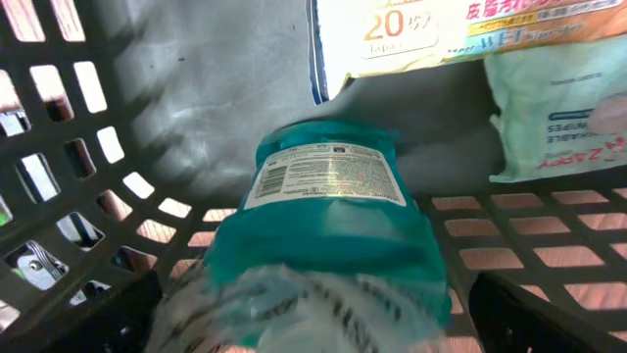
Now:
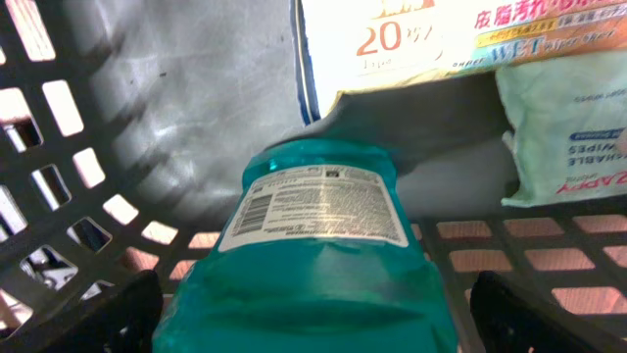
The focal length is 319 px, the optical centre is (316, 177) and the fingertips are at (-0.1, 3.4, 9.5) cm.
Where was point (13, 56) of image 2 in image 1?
[50, 35]
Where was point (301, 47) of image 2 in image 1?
[313, 33]
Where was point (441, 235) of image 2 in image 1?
[436, 207]
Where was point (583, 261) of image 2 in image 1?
[560, 226]
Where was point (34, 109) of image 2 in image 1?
[67, 85]
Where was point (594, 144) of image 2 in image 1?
[568, 123]
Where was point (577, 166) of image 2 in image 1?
[555, 143]
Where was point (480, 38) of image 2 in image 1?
[471, 28]
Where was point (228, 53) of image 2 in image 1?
[244, 40]
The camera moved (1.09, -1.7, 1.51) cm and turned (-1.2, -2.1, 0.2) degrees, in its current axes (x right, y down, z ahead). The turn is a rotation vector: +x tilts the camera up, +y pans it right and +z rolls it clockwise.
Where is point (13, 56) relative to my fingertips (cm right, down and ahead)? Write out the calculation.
In image 1: (50, 35)
Lens distortion: small
With the camera's turn undone = (50, 35) rotated by (1.2, 2.1, -0.2) degrees = (66, 32)
Disparity in x = 66 − 13 = 53 px
Pixels from centre = 66 − 316 = -250 px
Depth = (focal length × move right − pixels from centre × move ahead) / disparity = (319 × 1.09 − (-250) × 1.51) / 53 = (347.71 − (-377.5)) / 53 = 725.21 / 53 = 13.7 cm
Right of the camera ≈ -13.2 cm
Down from the camera ≈ -5.2 cm
From the fingertips = (right, down, depth) − fingertips = (-13.2, -5.2, 13.7) − (-0.1, 3.4, 9.5) = (-13.1, -8.6, 4.2) cm
If I closed now, would that point be between the fingertips? no
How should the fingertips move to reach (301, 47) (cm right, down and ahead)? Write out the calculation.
In image 1: (313, 33)
Lens distortion: small
With the camera's turn undone = (313, 33) rotated by (1.2, 2.1, -0.2) degrees = (324, 25)
Disparity in x = 324 − 301 = 23 px
Pixels from centre = 324 − 316 = 8 px
Depth = (focal length × move right − pixels from centre × move ahead) / disparity = (319 × 1.09 − 8 × 1.51) / 23 = (347.71 − 12.08) / 23 = 335.63 / 23 = 14.6 cm
Right of the camera = (x − centre x) × depth / focal length = (301 − 316) × 14.6 / 319 = -0.7 cm
Down from the camera = (y − centre y) × depth / focal length = (47 − 177) × 14.6 / 319 = -5.9 cm
From the fingertips = (right, down, depth) − fingertips = (-0.7, -5.9, 14.6) − (-0.1, 3.4, 9.5) = (-0.6, -9.3, 5.1) cm
If I closed now, would that point be between the fingertips? no
